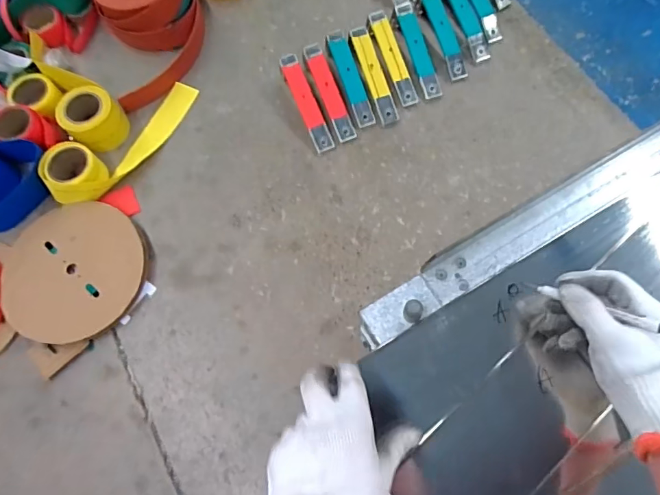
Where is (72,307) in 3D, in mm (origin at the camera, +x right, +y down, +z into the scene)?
(-776, 181, 1412)

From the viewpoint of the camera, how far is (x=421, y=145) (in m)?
1.563

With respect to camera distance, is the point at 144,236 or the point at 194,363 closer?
the point at 194,363

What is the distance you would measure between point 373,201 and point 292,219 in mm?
276

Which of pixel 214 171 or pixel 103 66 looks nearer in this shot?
pixel 214 171

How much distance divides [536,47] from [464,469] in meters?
1.744

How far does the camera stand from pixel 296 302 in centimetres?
138.9

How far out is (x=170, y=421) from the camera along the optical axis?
1286 millimetres

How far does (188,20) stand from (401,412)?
1.875 m

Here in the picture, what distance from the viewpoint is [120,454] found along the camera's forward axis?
1.300 m

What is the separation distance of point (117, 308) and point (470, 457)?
125.1cm

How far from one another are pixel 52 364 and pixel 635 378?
1468 mm

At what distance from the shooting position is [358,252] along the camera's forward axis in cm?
145.4

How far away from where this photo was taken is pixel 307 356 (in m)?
1.311

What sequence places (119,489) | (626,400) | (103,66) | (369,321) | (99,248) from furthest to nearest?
(103,66)
(99,248)
(119,489)
(369,321)
(626,400)

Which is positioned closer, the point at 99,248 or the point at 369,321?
the point at 369,321

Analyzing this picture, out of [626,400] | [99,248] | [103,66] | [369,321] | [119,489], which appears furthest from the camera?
[103,66]

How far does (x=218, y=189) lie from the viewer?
154.2 cm

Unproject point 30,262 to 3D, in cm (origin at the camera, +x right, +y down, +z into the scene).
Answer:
(-93.0, 4.6, 146.1)

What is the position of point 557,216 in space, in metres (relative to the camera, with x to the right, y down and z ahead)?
(0.268, -0.036, 0.522)

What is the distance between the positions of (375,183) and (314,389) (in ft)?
4.021

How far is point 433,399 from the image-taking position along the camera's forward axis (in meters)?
0.442

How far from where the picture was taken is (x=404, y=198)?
151.3cm
